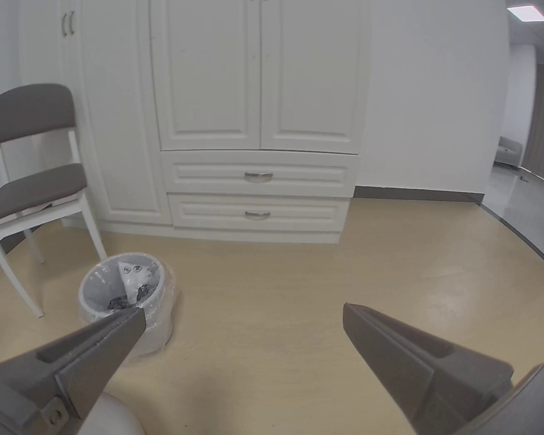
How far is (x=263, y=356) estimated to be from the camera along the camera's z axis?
1.873 ft

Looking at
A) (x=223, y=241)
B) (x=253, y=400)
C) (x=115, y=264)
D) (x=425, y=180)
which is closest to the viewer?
(x=253, y=400)

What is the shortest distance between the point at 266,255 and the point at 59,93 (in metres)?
1.138

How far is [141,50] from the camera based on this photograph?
0.561 meters

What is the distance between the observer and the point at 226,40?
0.584 m

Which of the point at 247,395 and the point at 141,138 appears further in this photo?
the point at 141,138

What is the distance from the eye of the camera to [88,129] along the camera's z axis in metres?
0.684

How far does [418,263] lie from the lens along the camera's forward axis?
963 millimetres

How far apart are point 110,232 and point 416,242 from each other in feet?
5.535

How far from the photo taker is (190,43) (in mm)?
576

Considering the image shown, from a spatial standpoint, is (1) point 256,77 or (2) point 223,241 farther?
(2) point 223,241

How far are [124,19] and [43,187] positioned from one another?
0.677 metres

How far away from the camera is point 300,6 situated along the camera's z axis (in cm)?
53.8

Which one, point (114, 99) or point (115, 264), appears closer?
point (115, 264)

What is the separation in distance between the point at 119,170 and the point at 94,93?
0.354 metres

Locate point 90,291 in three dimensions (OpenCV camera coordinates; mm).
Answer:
(-459, 202, 424)

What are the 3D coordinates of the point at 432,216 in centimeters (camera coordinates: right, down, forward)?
(116.0, 0.5, 139.2)

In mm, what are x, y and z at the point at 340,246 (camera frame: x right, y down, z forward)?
(338, 142, 1053)

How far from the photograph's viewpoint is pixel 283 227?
0.984 metres

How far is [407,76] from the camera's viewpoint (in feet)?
3.657

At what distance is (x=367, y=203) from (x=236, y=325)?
124.4cm

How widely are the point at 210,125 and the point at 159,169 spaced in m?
0.292

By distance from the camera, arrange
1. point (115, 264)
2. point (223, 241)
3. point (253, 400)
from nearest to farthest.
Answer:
point (253, 400), point (115, 264), point (223, 241)
